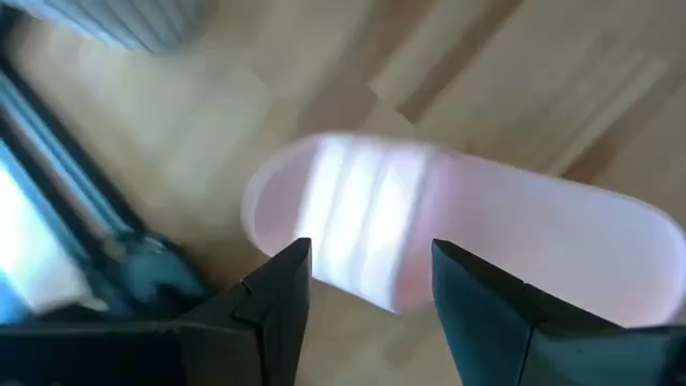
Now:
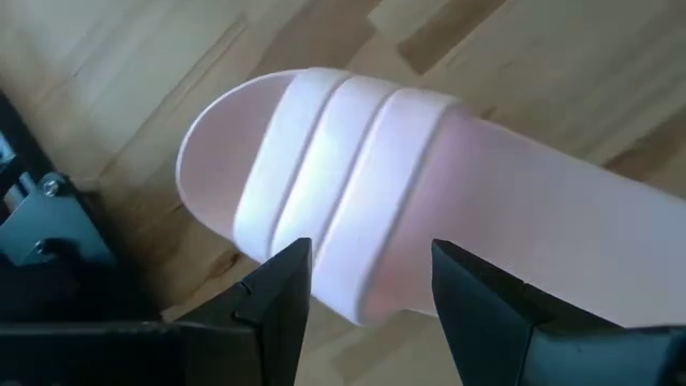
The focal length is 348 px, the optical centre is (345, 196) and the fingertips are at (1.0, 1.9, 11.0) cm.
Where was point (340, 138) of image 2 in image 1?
[359, 185]
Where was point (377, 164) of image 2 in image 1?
[388, 199]
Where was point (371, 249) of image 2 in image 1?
[392, 259]
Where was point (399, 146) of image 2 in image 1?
[401, 184]
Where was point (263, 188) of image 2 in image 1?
[310, 225]
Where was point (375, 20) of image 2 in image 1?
[376, 90]
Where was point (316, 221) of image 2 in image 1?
[349, 245]
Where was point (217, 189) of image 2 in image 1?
[279, 230]
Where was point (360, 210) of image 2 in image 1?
[380, 234]
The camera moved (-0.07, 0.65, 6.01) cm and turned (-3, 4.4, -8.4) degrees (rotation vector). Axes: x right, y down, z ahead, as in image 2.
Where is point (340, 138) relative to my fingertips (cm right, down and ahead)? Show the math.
Same point in image 1: (359, 185)
Lens distortion: small
Without the rotation = (359, 185) rotated by (3, -4.4, 8.4) degrees = (335, 167)
Parallax in y = 167 - 138 = 29 px
Pixels from centre = 167 - 196 = -29 px
Depth = (focal length · move down - pixels from centre · move ahead) / parallax = (348 · 0.65 - (-29) · 6.01) / 29 = (226.2 - (-174.29)) / 29 = 400.49 / 29 = 13.8 cm
Right of the camera = (x - centre x) · depth / focal length = (340 - 345) · 13.8 / 348 = -0.2 cm
Down from the camera = (y - centre y) · depth / focal length = (138 - 196) · 13.8 / 348 = -2.3 cm
Offset = (right, down, depth) - fingertips = (-0.2, -2.3, 13.8) - (1.0, 1.9, 11.0) = (-1.2, -4.2, 2.8) cm
Between the fingers? no
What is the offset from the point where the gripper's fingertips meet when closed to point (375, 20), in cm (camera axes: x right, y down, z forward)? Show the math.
Same point in image 1: (376, 90)
Lens distortion: small
Without the rotation = (376, 90) rotated by (3, -4.4, 8.4) degrees = (366, 74)
Parallax in y = 74 - 20 = 54 px
Pixels from centre = 74 - 196 = -122 px
Depth = (focal length · move down - pixels from centre · move ahead) / parallax = (348 · 0.65 - (-122) · 6.01) / 54 = (226.2 - (-733.22)) / 54 = 959.42 / 54 = 17.8 cm
Right of the camera = (x - centre x) · depth / focal length = (375 - 345) · 17.8 / 348 = 1.5 cm
Down from the camera = (y - centre y) · depth / focal length = (20 - 196) · 17.8 / 348 = -9.0 cm
Offset = (right, down, depth) - fingertips = (1.5, -9.0, 17.8) - (1.0, 1.9, 11.0) = (0.5, -10.9, 6.8) cm
Between the fingers? no
